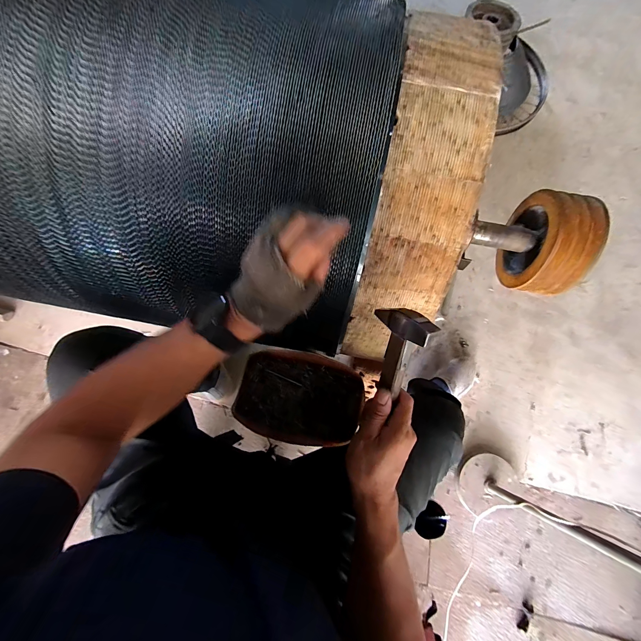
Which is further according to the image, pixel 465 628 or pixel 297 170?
pixel 465 628

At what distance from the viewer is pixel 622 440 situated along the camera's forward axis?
885mm

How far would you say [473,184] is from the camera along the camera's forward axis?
1.095 ft

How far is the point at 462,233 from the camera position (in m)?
0.349

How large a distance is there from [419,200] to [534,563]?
1017 mm

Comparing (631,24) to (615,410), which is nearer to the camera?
(615,410)

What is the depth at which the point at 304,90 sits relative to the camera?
0.328 m

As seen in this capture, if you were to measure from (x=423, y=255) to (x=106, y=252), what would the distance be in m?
0.419

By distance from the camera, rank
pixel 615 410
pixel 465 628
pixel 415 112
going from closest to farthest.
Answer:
pixel 415 112 < pixel 465 628 < pixel 615 410

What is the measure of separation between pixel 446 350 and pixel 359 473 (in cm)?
70.6

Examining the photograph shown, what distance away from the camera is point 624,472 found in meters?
0.851

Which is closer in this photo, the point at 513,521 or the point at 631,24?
the point at 513,521

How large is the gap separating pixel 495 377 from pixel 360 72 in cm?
91.0

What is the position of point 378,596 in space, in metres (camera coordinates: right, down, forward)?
(0.061, 0.292, 0.315)

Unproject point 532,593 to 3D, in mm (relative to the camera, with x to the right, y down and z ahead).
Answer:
(551, 709, 776)

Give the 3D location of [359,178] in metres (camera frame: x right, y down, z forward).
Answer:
(0.044, -0.160, 0.337)

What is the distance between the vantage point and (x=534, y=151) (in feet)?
3.856

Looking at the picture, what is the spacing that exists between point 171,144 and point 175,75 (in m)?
0.072

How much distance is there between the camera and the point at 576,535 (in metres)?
0.539

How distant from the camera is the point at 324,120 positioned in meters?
0.331

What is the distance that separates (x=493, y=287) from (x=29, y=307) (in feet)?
5.025

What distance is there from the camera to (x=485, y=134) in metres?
0.327

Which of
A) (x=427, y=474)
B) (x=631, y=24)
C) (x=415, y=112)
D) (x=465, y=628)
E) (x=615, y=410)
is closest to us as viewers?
(x=415, y=112)
